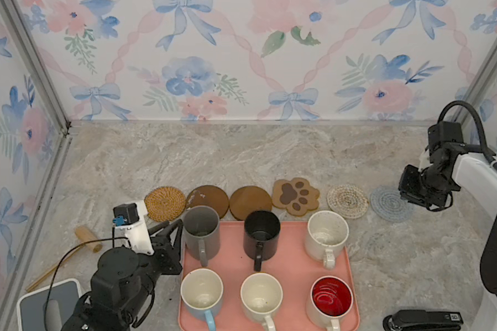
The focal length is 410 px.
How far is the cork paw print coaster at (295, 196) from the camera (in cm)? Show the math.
Edge pixels: (272, 196), (318, 196)
Actual span ≈ 12.0 cm
Span in the image = 318 − 272 = 46 px
Distance from the camera = focal length × actual span / span in the image = 410 × 12.0 / 46 = 107.0 cm
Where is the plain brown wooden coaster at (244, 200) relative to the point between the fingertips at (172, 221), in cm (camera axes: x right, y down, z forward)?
13.9, -1.6, 26.9
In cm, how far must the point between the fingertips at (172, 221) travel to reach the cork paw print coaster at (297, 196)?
39.5
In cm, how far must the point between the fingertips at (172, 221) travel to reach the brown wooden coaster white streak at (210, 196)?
28.4
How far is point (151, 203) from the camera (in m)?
1.050
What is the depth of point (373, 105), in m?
1.221
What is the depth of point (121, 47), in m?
1.068
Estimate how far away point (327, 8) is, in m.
0.992
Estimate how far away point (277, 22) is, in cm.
101.9
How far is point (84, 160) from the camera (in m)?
1.145
